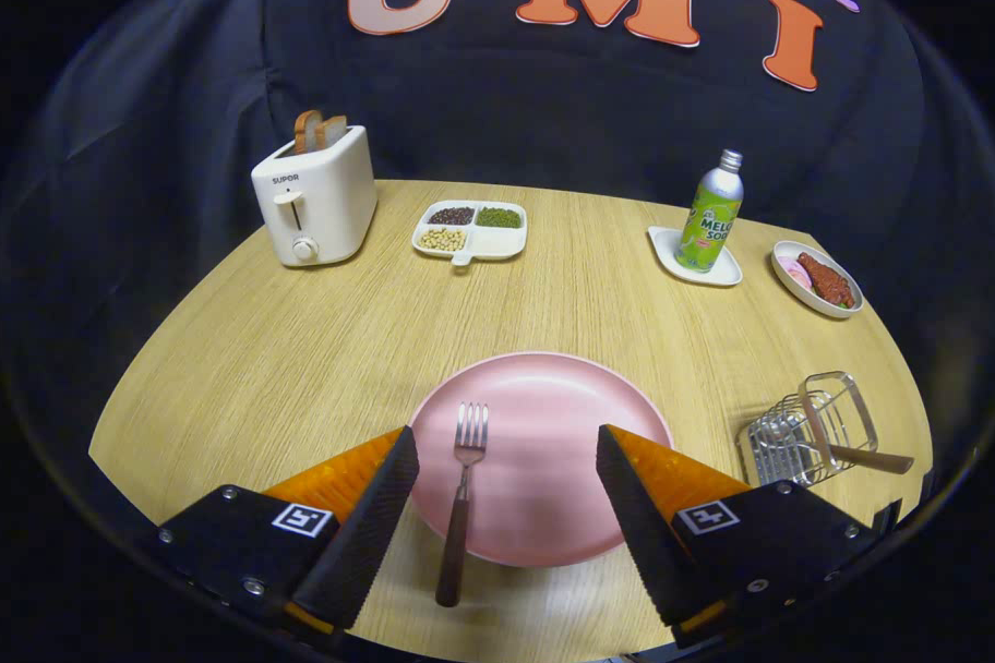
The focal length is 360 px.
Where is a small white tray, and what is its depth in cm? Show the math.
Position in the image: (492, 242)
Edge pixels: (414, 232), (526, 232)
Span in the image = 526 - 414 = 112 px
Actual span ≈ 15.7 cm
Distance = focal length · actual span / span in the image = 360 · 15.7 / 112 = 50.5 cm
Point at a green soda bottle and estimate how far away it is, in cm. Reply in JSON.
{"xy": [715, 207], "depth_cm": 38.0}
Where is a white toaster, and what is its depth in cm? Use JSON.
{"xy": [318, 193], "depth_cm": 35.8}
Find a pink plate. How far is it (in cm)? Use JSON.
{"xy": [555, 395], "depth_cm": 29.0}
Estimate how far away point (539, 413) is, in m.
0.276
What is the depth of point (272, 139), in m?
0.715
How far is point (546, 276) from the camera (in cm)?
43.4
